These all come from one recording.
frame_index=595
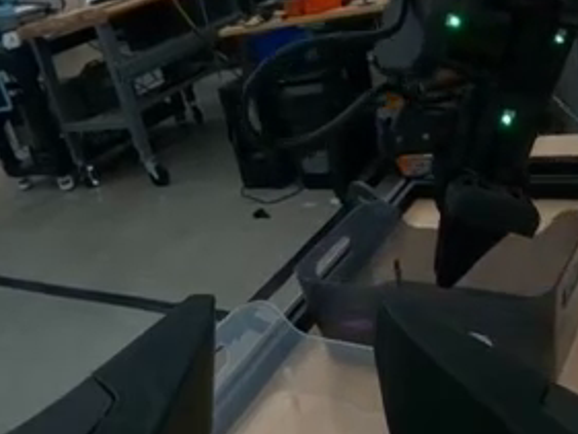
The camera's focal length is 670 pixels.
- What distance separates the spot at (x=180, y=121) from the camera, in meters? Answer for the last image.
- 4.93 metres
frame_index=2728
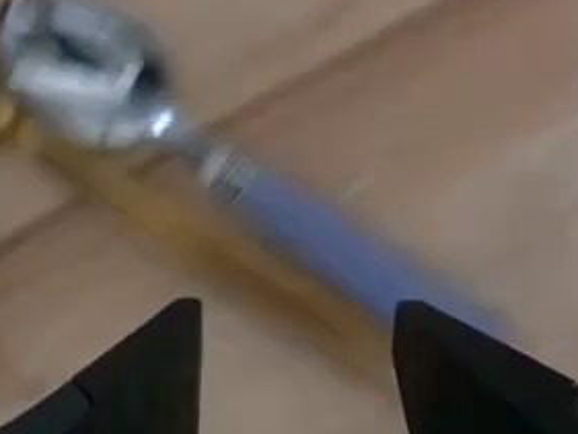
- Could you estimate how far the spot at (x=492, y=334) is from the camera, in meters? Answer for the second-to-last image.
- 0.45 metres
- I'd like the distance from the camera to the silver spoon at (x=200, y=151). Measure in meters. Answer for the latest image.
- 0.19 metres
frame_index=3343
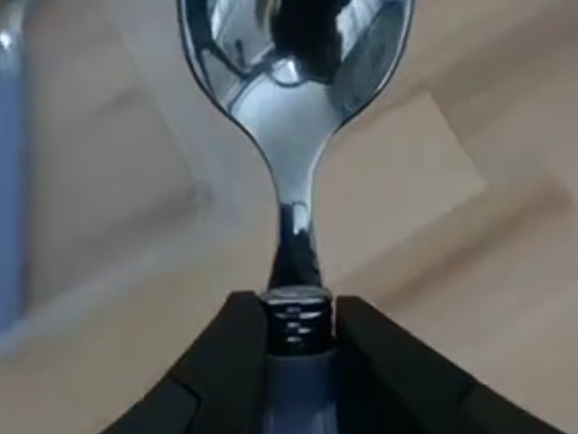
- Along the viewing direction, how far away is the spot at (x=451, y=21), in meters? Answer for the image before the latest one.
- 0.19 metres
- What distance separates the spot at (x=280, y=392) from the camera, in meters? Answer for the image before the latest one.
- 0.19 metres
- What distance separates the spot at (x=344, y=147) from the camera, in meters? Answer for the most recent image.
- 0.24 metres
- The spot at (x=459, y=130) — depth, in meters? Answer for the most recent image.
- 0.25 metres
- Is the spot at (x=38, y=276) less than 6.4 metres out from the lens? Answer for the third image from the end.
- yes
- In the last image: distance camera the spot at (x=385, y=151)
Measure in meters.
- 0.24 metres
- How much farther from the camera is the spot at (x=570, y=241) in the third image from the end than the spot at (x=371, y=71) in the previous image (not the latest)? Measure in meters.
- 0.32 metres
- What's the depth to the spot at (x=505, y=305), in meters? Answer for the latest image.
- 0.24 metres
